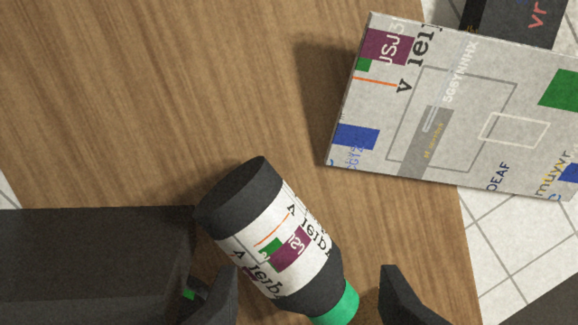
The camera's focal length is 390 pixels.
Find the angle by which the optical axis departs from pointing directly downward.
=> about 17 degrees
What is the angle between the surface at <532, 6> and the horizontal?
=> about 0 degrees
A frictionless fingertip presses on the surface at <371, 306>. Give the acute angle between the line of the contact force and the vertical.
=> about 90 degrees
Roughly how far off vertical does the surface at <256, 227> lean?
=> about 84 degrees
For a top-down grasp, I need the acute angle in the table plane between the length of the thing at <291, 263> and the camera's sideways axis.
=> about 53 degrees
